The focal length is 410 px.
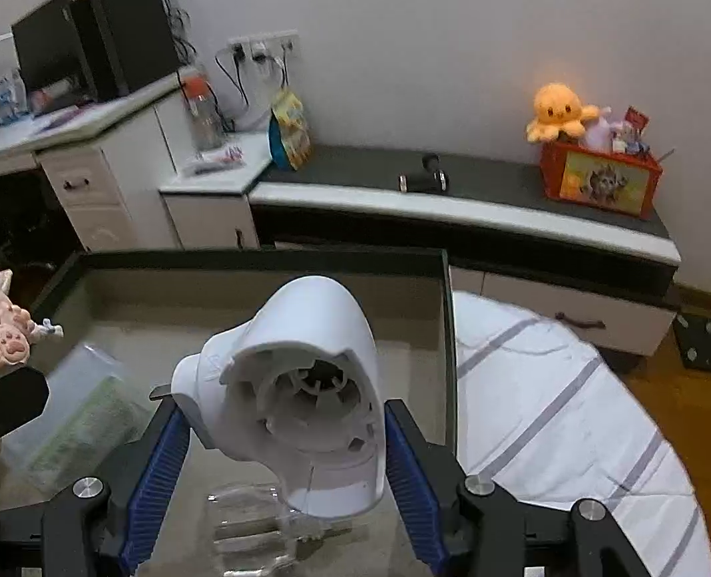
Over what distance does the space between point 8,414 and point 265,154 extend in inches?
46.43

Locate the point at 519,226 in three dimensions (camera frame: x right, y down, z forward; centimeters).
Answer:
(37.7, -14.0, 87.8)

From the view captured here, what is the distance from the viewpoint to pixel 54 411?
0.509 feet

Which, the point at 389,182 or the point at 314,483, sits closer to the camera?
the point at 314,483

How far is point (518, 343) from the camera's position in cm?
25.2

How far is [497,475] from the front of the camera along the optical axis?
188mm

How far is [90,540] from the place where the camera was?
53 mm

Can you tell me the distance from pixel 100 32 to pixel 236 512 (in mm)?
1213

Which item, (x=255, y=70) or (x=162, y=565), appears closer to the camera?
(x=162, y=565)

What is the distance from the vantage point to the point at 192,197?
1073mm

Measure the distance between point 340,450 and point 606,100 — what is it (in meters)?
1.24

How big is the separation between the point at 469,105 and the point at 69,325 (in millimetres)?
1128

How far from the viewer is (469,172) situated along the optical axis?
3.537ft

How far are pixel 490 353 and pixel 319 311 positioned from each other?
0.583 feet

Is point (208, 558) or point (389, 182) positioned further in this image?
point (389, 182)

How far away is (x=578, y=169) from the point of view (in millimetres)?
894

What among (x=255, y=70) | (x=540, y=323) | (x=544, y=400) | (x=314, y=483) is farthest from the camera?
(x=255, y=70)

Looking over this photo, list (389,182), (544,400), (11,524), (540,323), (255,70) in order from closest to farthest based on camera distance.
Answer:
(11,524)
(544,400)
(540,323)
(389,182)
(255,70)

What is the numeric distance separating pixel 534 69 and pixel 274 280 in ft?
3.49

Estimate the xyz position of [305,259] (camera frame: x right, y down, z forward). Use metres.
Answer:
(-0.031, -0.018, 0.253)

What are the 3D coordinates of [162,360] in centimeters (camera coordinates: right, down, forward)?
(-12.9, 4.8, 25.2)

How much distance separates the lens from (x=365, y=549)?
163 millimetres

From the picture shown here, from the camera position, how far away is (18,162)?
92.3 centimetres
